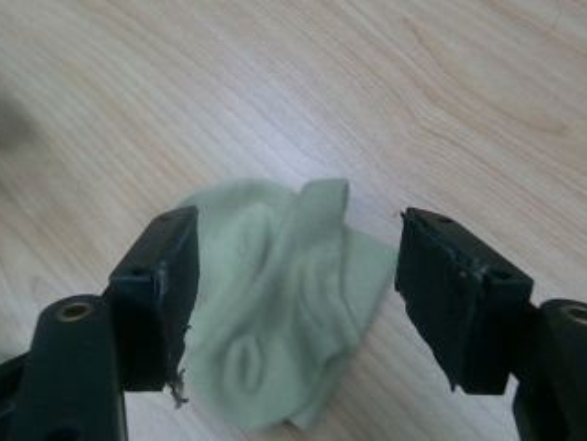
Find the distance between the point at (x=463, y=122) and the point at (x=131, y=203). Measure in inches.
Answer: Around 6.4 inches
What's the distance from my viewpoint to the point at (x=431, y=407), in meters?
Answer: Around 0.155 meters
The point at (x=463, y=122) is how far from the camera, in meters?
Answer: Around 0.201 meters
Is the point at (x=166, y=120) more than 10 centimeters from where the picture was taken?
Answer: Yes
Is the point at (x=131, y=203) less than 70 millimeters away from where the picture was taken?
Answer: No
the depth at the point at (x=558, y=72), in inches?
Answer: Around 8.4 inches
